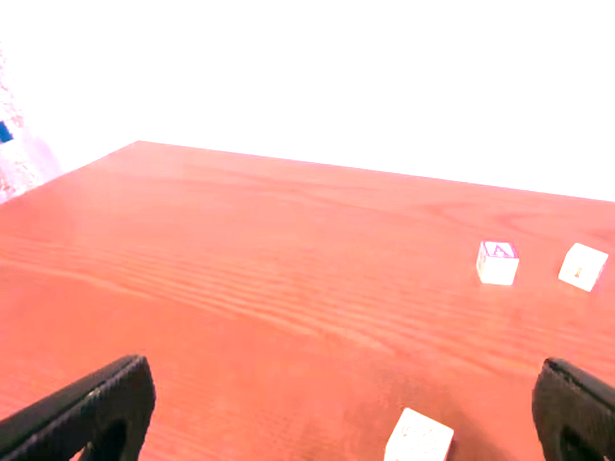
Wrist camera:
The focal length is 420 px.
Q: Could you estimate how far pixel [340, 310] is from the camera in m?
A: 0.367 metres
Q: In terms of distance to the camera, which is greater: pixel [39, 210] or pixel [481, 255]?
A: pixel [39, 210]
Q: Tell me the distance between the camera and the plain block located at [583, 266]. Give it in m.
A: 0.369 metres
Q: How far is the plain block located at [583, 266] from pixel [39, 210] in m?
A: 0.613 metres
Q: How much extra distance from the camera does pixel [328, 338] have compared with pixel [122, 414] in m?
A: 0.252 metres
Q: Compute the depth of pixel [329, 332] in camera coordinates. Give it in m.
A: 0.344 metres
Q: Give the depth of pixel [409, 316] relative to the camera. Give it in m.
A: 0.357 metres
